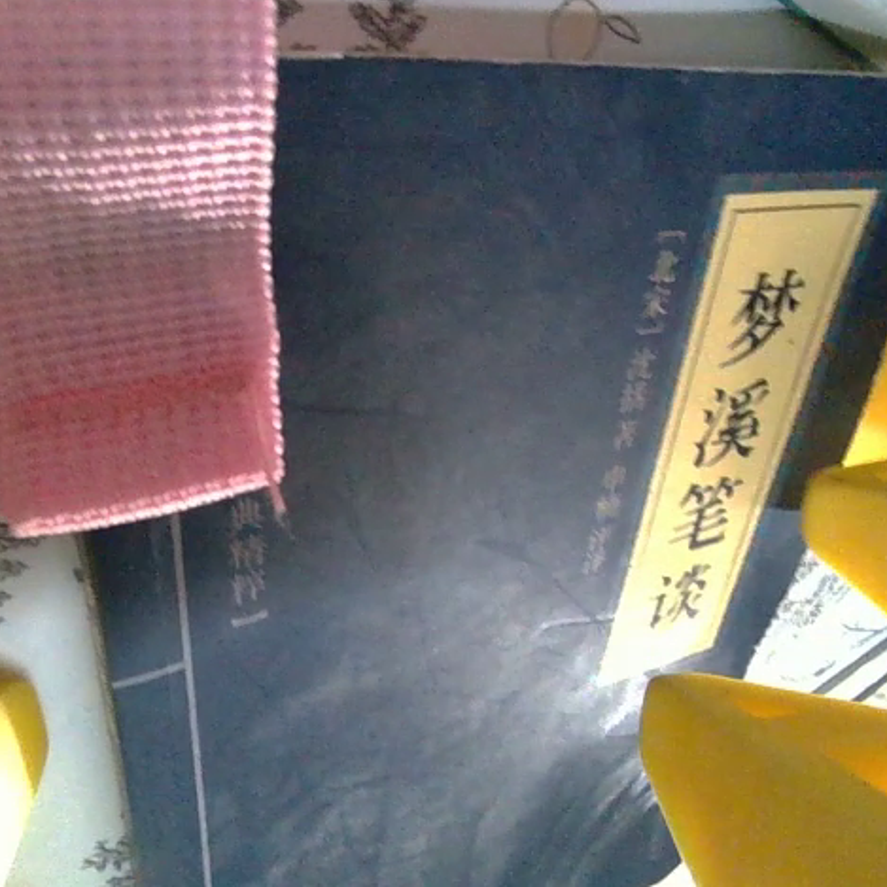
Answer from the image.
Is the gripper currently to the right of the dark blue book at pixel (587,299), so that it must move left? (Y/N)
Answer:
N.
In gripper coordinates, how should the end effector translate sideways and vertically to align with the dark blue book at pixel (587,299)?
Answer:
0.030 meters right, then 0.046 meters up.
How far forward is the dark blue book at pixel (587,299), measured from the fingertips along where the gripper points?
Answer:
0.025 meters.
